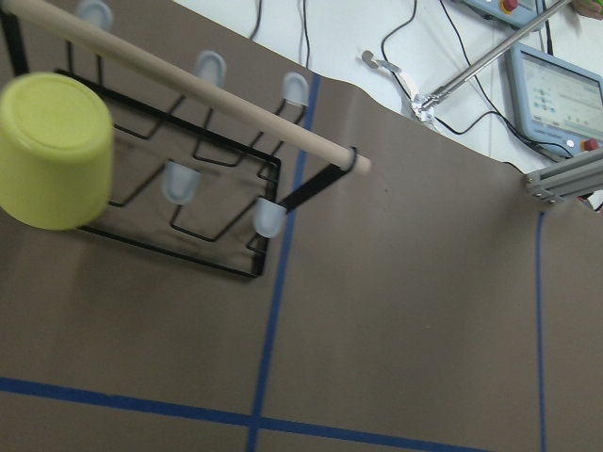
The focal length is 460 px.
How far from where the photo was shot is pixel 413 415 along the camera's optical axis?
0.507 m

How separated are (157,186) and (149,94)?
0.334 feet

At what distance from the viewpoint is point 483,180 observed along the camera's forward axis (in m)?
0.652

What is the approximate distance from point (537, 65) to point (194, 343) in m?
0.885

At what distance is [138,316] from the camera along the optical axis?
1.363ft

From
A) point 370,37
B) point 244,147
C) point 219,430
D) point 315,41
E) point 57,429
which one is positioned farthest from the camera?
point 370,37

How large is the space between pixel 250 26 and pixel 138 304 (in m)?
0.411

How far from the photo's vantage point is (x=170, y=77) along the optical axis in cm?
28.9

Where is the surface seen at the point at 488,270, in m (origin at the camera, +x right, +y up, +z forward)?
(0.201, -0.059, 0.611)

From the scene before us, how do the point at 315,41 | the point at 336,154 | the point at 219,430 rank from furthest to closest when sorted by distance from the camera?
the point at 315,41 → the point at 219,430 → the point at 336,154

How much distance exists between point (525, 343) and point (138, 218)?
49.6cm

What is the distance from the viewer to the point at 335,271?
0.513 meters

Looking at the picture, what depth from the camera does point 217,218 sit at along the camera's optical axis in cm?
46.7

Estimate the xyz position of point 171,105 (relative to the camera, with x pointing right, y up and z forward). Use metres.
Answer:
(-0.173, 0.126, 0.479)

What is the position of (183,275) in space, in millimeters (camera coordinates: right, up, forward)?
(-148, -47, 441)

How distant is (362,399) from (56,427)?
28.1 cm

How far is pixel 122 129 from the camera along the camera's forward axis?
0.445 m

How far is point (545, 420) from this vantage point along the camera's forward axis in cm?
58.5

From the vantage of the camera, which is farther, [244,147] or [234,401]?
[244,147]

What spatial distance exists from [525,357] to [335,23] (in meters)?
0.569

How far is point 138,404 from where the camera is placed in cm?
39.7

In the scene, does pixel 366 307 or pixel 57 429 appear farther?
pixel 366 307

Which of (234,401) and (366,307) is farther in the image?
(366,307)
